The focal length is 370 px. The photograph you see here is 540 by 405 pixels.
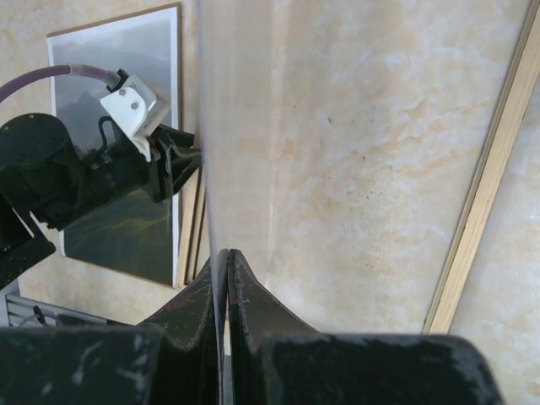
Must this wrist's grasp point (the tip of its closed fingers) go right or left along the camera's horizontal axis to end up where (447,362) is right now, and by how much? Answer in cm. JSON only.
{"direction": "right", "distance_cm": 3.3}

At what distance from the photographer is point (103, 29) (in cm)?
54.4

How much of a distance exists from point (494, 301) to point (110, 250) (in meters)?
0.540

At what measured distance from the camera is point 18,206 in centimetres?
29.2

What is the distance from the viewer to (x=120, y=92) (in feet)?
1.015

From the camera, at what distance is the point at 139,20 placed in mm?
511

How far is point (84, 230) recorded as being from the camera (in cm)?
62.6

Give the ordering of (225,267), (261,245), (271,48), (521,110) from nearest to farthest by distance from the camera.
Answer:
(225,267)
(521,110)
(271,48)
(261,245)

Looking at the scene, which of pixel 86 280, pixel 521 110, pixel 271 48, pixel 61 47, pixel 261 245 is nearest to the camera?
pixel 521 110

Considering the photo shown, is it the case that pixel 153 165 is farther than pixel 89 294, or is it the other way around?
pixel 89 294

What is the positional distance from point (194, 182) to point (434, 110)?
0.303 meters

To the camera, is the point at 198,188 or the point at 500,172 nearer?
the point at 500,172

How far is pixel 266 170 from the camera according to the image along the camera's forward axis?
0.452 metres

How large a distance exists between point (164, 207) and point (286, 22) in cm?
29.9

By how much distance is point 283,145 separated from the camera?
0.439 metres

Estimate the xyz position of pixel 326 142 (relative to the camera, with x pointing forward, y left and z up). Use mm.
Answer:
(415, -62, 67)

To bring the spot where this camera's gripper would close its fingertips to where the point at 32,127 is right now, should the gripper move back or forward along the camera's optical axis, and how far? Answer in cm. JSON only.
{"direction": "forward", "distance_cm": 14.3}

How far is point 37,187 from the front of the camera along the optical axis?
29.8 cm

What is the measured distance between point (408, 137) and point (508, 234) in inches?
4.94

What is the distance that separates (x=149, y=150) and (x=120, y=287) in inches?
13.52

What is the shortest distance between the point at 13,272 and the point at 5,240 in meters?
0.035

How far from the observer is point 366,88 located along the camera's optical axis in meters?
0.389

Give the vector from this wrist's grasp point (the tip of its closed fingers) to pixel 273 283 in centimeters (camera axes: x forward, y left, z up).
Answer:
(32.0, -2.1, -8.2)

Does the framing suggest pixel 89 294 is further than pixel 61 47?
Yes

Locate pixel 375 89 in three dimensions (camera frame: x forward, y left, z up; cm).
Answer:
(38.5, -10.8, 11.6)

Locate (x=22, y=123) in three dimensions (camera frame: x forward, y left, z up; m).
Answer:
(0.289, 0.209, 0.067)

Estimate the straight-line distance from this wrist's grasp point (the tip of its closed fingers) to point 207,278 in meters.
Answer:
0.042
